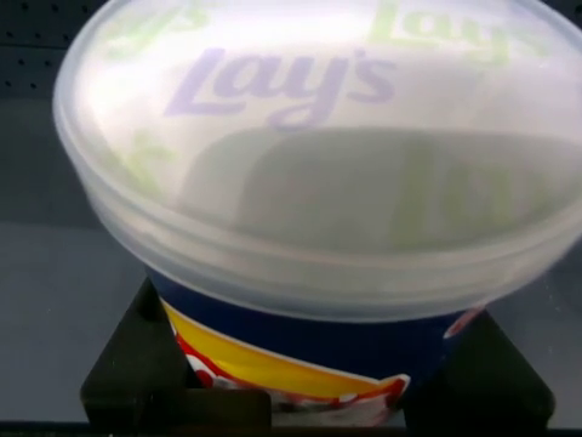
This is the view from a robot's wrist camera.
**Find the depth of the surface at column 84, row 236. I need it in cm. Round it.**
Approximately 28 cm

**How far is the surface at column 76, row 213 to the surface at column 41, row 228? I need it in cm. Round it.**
Approximately 3 cm

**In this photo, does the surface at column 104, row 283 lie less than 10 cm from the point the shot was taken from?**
No

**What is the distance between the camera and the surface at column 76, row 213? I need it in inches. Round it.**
Approximately 12 in

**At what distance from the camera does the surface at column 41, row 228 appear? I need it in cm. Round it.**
Approximately 28 cm

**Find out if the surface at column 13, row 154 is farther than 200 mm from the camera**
Yes

